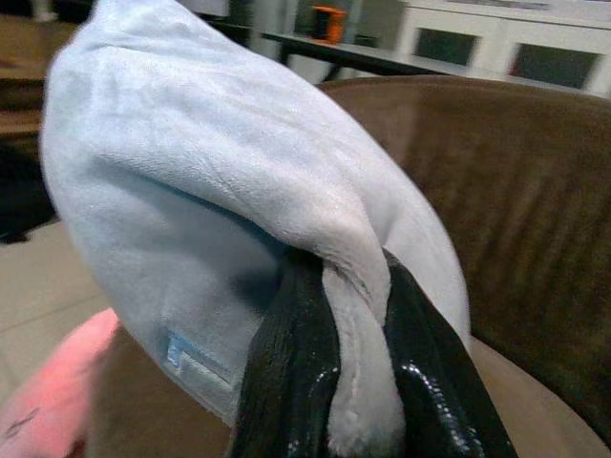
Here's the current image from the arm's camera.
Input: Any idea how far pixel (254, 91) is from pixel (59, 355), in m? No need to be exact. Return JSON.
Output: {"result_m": 0.52}
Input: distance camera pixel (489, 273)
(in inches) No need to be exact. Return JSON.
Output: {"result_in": 22}
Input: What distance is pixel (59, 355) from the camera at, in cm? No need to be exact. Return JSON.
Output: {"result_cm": 51}
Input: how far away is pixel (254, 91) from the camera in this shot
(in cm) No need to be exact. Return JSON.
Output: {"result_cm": 15}
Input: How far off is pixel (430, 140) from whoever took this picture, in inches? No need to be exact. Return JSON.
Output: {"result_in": 23}
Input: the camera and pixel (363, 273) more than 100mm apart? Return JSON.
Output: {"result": false}
